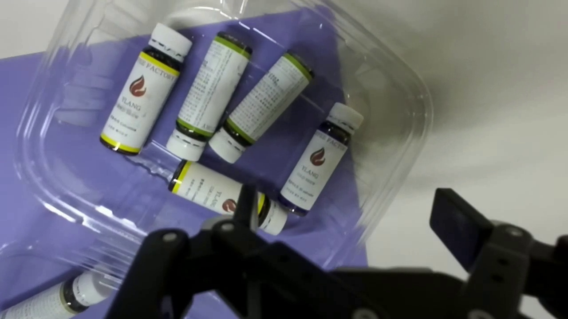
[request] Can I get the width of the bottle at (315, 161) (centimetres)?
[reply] 2.3 cm
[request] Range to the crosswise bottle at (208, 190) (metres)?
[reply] 0.205 m
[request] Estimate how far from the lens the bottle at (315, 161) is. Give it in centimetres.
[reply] 21.3 cm
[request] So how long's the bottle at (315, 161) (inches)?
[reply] 3.1 in
